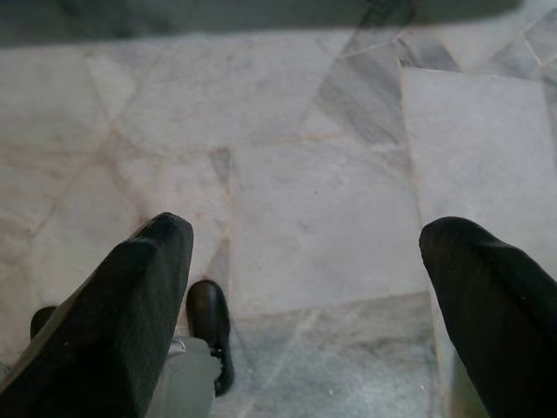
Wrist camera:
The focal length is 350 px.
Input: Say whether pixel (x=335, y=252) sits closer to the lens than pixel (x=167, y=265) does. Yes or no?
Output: no
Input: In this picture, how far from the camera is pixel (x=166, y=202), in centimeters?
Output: 65.2 cm
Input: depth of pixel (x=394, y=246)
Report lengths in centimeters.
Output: 66.4 cm
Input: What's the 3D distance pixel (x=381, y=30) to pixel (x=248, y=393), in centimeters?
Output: 73.8 cm
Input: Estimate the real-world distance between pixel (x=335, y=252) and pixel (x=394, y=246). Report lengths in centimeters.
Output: 11.4 cm
